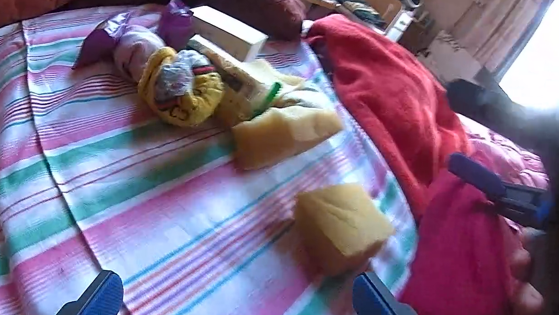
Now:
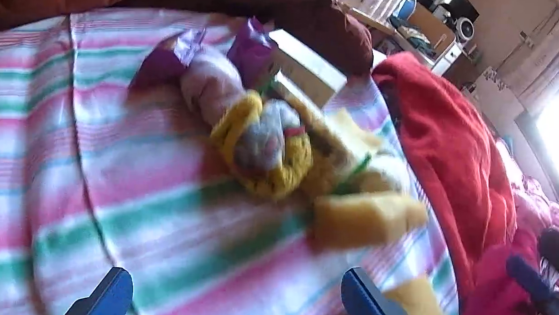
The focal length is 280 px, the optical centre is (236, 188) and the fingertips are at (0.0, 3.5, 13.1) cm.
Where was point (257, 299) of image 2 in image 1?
[184, 209]
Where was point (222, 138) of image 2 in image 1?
[145, 87]
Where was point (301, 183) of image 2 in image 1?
[215, 111]
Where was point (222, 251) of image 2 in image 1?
[150, 172]
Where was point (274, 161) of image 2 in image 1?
[182, 91]
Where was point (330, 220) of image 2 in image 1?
[246, 138]
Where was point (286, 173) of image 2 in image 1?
[197, 101]
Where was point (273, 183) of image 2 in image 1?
[186, 111]
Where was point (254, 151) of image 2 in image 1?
[167, 87]
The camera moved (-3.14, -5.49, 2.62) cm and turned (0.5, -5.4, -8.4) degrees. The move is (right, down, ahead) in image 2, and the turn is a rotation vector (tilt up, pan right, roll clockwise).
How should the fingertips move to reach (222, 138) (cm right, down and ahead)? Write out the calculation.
Same point in image 1: (145, 87)
Lens distortion: too large to triangulate
Depth by eye ≈ 18.9 cm
Right of the camera = (x - centre x) * depth / focal length = (222 - 236) * 18.9 / 280 = -0.9 cm
Down from the camera = (y - centre y) * depth / focal length = (138 - 188) * 18.9 / 280 = -3.4 cm
From the fingertips = (right, down, depth) - fingertips = (-0.9, -3.4, 18.9) - (0.0, 3.5, 13.1) = (-0.9, -6.9, 5.8) cm
Between the fingers? no
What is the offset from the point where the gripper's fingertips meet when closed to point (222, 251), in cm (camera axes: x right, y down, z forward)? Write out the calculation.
Same point in image 1: (150, 172)
Lens distortion: small
Without the rotation = (150, 172) rotated by (-0.5, 5.4, 8.4) degrees = (181, 165)
Parallax in y = 165 - 251 = -86 px
Pixels from centre = 165 - 188 = -23 px
Depth = (focal length * move down - pixels from centre * move ahead) / parallax = (280 * (-5.49) - (-23) * 2.62) / (-86) = (-1537.2 - (-60.26)) / (-86) = -1476.94 / (-86) = 17.2 cm
Right of the camera = (x - centre x) * depth / focal length = (222 - 236) * 17.2 / 280 = -0.9 cm
Down from the camera = (y - centre y) * depth / focal length = (251 - 188) * 17.2 / 280 = 3.9 cm
From the fingertips = (right, down, depth) - fingertips = (-0.9, 3.9, 17.2) - (0.0, 3.5, 13.1) = (-0.9, 0.4, 4.1) cm
Between the fingers? no
